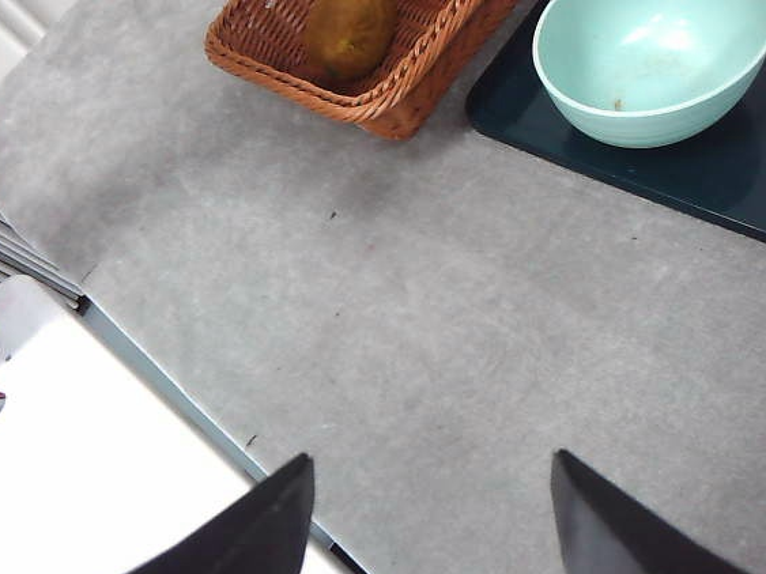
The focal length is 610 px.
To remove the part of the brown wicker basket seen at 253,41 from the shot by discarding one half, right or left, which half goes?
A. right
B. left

B. left

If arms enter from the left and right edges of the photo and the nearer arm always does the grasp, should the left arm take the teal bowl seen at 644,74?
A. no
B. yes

A. no

